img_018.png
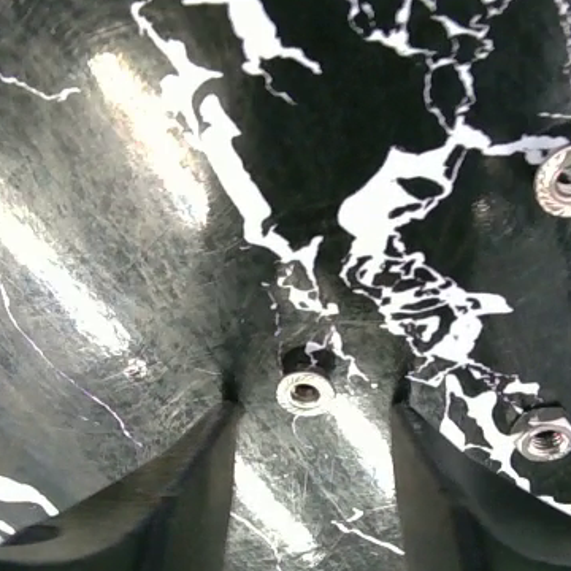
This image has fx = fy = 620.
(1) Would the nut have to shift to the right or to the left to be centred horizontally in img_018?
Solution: Left
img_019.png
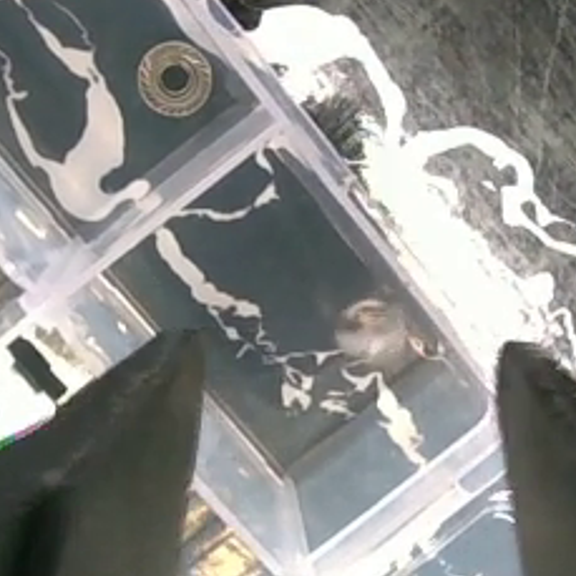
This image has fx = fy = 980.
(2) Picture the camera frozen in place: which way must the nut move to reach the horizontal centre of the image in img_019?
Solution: Right
